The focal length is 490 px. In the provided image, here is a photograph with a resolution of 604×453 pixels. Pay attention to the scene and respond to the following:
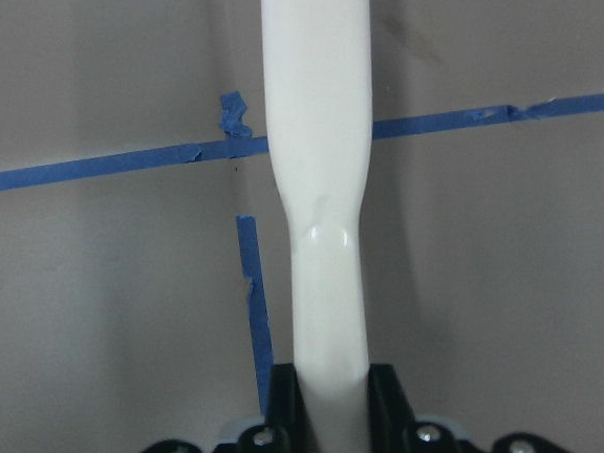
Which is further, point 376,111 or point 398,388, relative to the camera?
point 376,111

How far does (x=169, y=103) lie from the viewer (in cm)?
26.4

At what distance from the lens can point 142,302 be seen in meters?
0.254

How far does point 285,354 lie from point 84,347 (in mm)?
105

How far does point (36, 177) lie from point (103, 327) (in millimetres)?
88

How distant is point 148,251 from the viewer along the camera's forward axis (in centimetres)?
25.7

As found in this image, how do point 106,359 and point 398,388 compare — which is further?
point 106,359

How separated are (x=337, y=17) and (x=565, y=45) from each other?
0.176 metres

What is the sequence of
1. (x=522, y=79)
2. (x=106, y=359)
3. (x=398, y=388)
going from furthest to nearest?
(x=522, y=79)
(x=106, y=359)
(x=398, y=388)

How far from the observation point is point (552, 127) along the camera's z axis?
0.896ft

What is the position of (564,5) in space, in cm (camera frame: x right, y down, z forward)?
(15.0, -12.7, 28.0)

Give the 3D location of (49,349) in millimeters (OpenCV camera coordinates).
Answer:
(-131, 64, 250)

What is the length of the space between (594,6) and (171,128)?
0.821ft

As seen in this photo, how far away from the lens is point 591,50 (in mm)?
278

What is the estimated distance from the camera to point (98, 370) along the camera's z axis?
25.0 cm

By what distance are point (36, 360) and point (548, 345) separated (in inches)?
10.62

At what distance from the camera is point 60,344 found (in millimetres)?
251

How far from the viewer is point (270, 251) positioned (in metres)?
0.259

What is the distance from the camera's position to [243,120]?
0.265 meters

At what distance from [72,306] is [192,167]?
3.78 inches

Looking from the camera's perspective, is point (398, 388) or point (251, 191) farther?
point (251, 191)

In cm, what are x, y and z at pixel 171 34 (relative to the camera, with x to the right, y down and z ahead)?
(-7.2, -10.7, 26.7)

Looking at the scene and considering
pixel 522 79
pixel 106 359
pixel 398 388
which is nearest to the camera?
pixel 398 388
